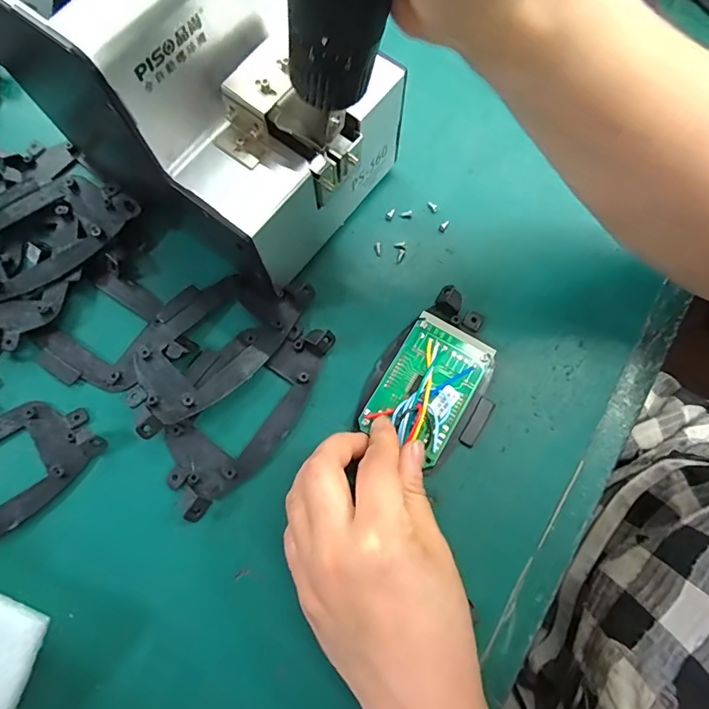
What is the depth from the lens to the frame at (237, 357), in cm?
27.9
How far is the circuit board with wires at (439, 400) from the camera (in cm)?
27.1
